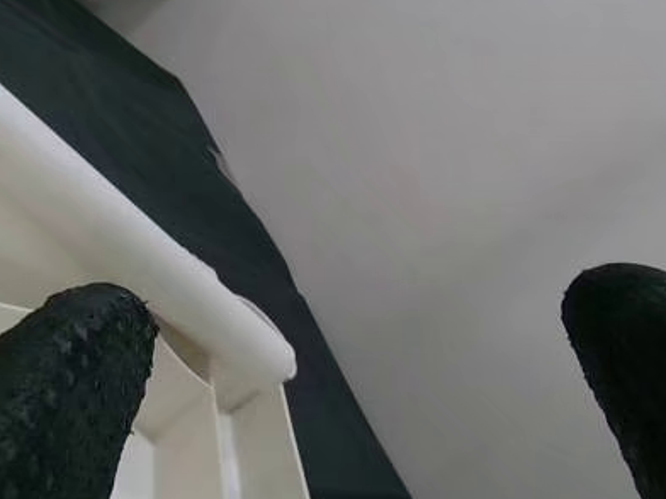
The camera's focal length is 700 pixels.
Q: Depth of the point at x=306, y=48 from the viewer?
A: about 0.749m
Q: In three-dimensional space, how far apart are the point at x=661, y=338 and the point at x=109, y=477?
A: about 0.070m
Q: Distance, the point at x=306, y=48 to the point at x=12, y=196?
A: about 0.564m
Q: Next: the point at x=109, y=477 or the point at x=56, y=231, which is closer to the camera?
A: the point at x=109, y=477
